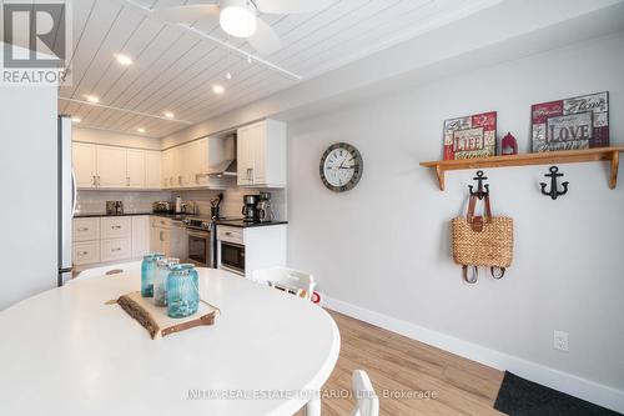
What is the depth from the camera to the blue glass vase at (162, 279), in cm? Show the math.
Opposite edges: (169, 257), (155, 304)
Real size across the line of sight ≈ 20.1 cm
Apparent size = √((169 − 155)² + (304 − 257)²) = 49 px
Focal length ≈ 280 px
Distance from the camera = focal length × real size / apparent size = 280 × 20.1 / 49 = 114.9 cm
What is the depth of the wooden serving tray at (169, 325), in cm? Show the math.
Opposite edges: (115, 302), (219, 314)
Real size across the line of sight ≈ 38.7 cm
Apparent size = √((219 − 115)² + (314 − 302)²) = 105 px
Distance from the camera = focal length × real size / apparent size = 280 × 38.7 / 105 = 103.2 cm
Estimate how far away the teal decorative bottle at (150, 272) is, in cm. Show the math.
Opposite edges: (156, 253), (143, 297)
Real size across the line of sight ≈ 20.8 cm
Apparent size = √((156 − 143)² + (297 − 253)²) = 46 px
Distance from the camera = focal length × real size / apparent size = 280 × 20.8 / 46 = 126.6 cm
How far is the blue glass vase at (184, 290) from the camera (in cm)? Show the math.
Opposite edges: (182, 263), (182, 318)
Real size across the line of sight ≈ 20.4 cm
Apparent size = 318 − 263 = 55 px
Distance from the camera = focal length × real size / apparent size = 280 × 20.4 / 55 = 103.9 cm
